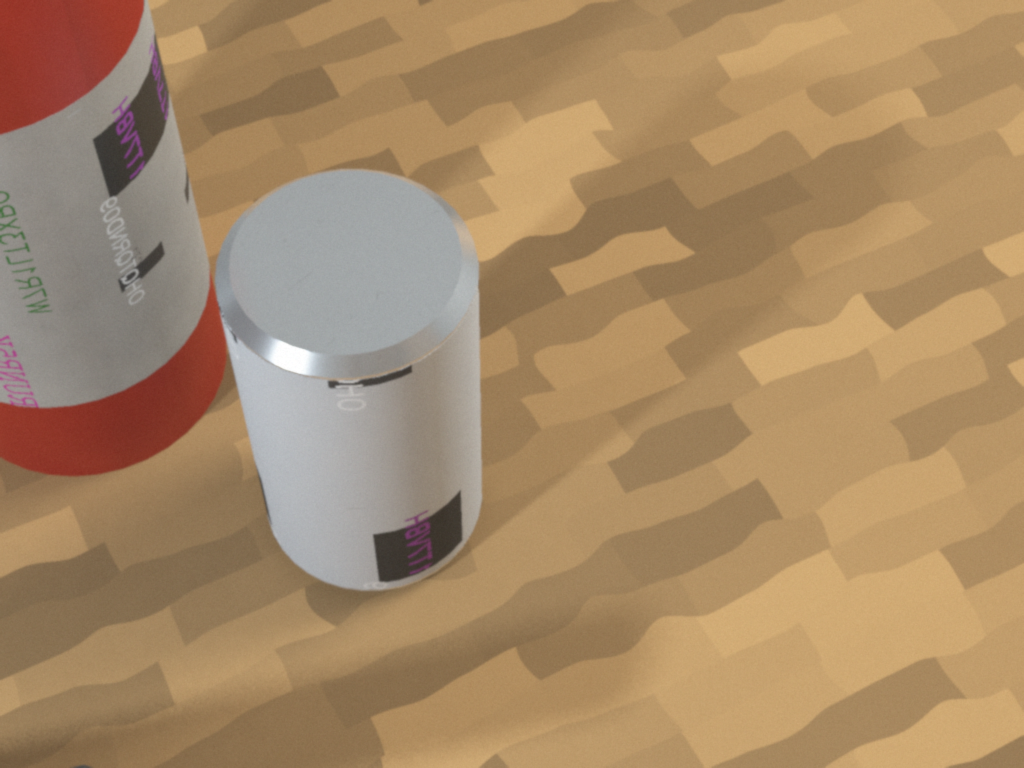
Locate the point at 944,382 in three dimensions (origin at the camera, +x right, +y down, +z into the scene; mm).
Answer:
(141, 0, 547)

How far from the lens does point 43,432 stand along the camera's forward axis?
50.4 centimetres

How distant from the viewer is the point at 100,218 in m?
0.437

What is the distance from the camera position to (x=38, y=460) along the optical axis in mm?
519

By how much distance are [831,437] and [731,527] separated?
0.047 m

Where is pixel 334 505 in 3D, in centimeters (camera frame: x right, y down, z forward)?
(-4.8, 3.3, 45.8)

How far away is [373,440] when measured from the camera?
430 mm

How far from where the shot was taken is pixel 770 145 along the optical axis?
0.603 m

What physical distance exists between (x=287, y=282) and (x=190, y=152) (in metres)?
0.201

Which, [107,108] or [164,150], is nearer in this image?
[107,108]

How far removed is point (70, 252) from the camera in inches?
17.31

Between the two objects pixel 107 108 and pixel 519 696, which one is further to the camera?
pixel 519 696

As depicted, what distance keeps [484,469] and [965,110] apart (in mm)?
231

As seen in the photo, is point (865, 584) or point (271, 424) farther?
point (865, 584)

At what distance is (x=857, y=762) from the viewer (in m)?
0.476

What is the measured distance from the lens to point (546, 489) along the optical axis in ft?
1.720

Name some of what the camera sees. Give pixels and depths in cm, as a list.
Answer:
- can (358, 372): 40.5 cm

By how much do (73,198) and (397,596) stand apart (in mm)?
155
